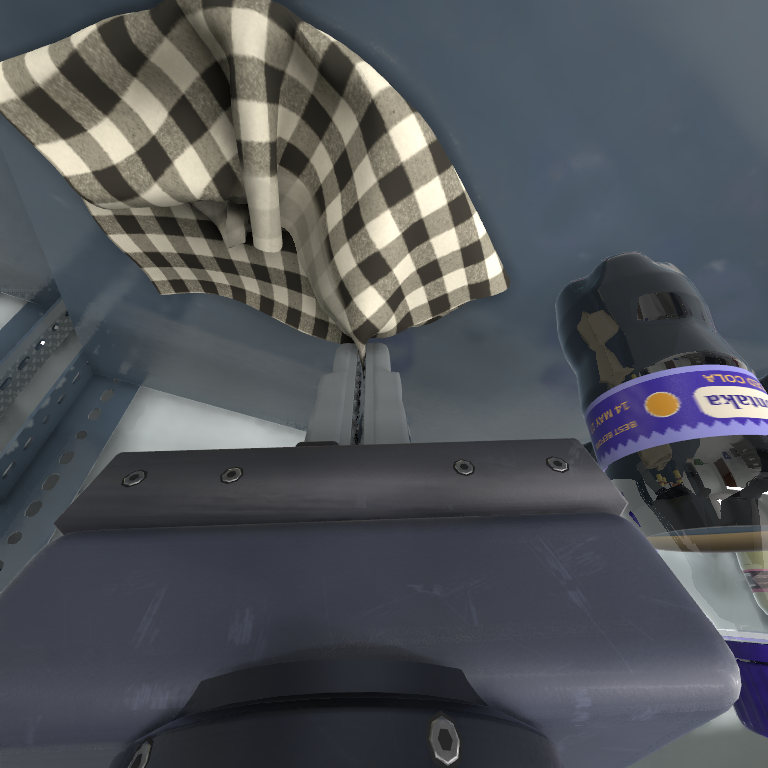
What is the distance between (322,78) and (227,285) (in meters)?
0.117

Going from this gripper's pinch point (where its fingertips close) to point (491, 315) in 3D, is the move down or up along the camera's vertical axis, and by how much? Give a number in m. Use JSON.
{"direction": "up", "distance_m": 0.030}

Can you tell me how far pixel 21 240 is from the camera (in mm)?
234

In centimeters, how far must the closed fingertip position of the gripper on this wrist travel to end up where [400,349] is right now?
6.9

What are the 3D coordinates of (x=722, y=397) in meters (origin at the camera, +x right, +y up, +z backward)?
(0.109, -0.004, -0.105)

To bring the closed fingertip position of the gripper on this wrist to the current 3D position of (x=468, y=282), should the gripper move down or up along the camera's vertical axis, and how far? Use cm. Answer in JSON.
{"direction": "up", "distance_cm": 3.3}

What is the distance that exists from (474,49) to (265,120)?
70 mm

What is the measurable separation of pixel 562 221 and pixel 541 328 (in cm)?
6.9

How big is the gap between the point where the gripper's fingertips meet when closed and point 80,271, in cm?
17.9

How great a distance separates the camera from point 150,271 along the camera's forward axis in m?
0.185

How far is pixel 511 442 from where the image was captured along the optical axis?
0.256 ft

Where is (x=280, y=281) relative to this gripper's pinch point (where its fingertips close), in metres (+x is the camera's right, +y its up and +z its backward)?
(-0.045, 0.043, -0.011)

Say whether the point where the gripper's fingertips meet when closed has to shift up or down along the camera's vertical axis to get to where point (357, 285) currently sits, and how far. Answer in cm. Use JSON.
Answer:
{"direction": "up", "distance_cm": 2.7}

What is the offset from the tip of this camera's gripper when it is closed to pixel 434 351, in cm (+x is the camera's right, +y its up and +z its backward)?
(4.6, 1.1, -6.4)

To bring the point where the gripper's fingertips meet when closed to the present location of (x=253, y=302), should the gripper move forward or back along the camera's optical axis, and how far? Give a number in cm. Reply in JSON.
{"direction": "forward", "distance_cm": 2.5}

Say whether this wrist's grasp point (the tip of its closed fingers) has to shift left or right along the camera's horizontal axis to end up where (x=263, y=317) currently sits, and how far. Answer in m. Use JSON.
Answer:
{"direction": "left", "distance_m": 0.068}

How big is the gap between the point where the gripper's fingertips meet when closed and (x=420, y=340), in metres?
0.068

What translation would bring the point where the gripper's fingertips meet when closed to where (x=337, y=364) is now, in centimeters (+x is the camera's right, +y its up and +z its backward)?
(-1.0, -0.3, 2.3)

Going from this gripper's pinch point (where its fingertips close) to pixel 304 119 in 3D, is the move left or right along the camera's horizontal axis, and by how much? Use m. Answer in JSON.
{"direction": "left", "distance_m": 0.018}

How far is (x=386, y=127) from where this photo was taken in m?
0.103
